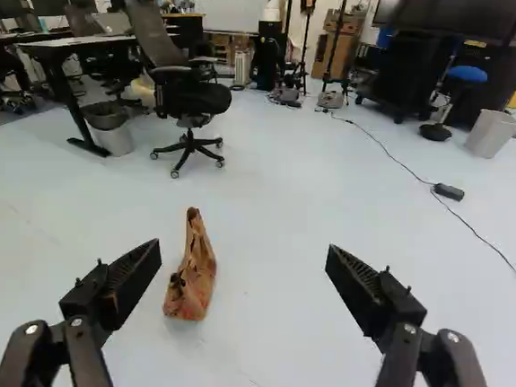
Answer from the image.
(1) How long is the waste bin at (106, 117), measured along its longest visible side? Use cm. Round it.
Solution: 50 centimetres
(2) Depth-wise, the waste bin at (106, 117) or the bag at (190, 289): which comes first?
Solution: the bag
